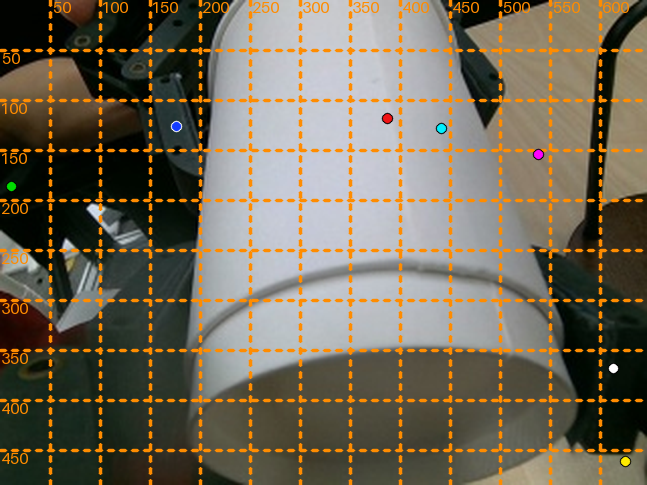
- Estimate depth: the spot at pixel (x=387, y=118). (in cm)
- It's 7.0cm away.
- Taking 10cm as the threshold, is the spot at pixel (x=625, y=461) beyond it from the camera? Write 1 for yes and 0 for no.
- 1
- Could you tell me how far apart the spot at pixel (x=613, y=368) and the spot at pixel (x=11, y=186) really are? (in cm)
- 50.7cm
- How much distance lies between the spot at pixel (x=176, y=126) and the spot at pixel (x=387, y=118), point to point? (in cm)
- I'd say 6.6cm.
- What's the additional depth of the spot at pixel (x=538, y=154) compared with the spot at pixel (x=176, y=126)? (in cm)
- By about 19.2cm.
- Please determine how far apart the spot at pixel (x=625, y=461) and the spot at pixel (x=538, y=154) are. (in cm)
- approx 19.8cm
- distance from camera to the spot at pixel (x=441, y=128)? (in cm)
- It's roughly 7.3cm from the lens.
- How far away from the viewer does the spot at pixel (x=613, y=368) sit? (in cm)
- Close to 6.6cm.
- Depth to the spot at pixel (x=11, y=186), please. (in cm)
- 42.4cm, roughly.
